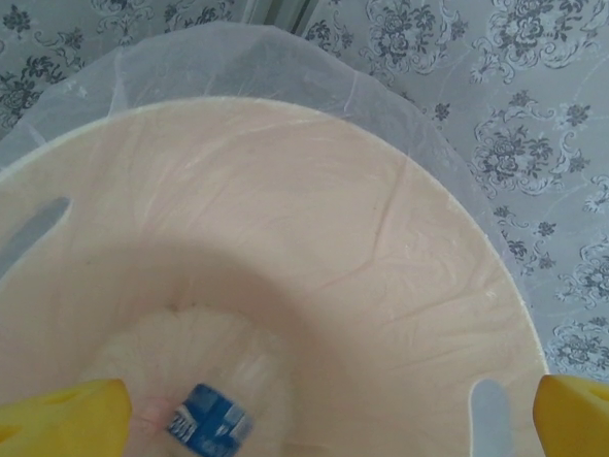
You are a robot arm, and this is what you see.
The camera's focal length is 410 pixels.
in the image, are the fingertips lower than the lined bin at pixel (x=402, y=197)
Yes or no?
Yes.
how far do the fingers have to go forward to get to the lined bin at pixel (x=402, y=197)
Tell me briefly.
157 mm or so.
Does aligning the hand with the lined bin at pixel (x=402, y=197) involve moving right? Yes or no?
Yes.
